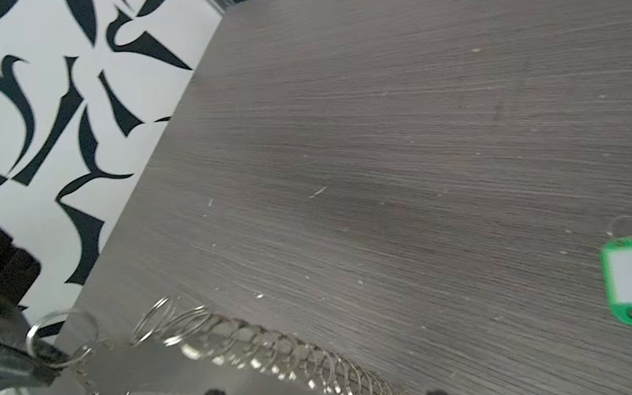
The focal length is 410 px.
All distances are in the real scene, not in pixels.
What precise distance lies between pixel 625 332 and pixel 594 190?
3.44 inches

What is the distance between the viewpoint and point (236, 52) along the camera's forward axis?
706 mm

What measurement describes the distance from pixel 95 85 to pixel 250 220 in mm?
448

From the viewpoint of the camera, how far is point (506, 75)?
0.352m

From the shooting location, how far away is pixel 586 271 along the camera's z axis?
10.14 inches

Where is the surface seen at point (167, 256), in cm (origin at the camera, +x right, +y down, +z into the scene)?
(-20.4, 7.5, 56.7)

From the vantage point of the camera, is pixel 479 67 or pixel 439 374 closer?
pixel 439 374

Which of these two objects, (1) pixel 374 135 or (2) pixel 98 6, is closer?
(1) pixel 374 135

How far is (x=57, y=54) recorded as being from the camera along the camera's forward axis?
0.679m

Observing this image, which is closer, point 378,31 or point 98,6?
point 378,31

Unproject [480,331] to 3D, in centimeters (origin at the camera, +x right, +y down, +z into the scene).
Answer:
(11.4, 8.6, 28.3)

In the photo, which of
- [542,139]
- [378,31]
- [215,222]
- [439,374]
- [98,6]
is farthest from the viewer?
[98,6]

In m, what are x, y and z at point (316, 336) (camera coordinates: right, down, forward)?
(0.000, 0.114, 0.364)

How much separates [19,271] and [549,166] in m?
0.347

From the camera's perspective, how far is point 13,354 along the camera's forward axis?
0.531ft

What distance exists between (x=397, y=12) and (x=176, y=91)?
520 mm

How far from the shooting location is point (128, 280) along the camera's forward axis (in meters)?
0.604

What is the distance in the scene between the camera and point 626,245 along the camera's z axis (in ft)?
0.809

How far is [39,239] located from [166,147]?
0.252 m

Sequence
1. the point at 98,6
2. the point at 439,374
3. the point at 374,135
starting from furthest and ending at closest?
the point at 98,6
the point at 374,135
the point at 439,374

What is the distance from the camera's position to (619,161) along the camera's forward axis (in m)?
0.271

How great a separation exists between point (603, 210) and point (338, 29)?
15.37 inches

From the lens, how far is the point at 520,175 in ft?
1.011
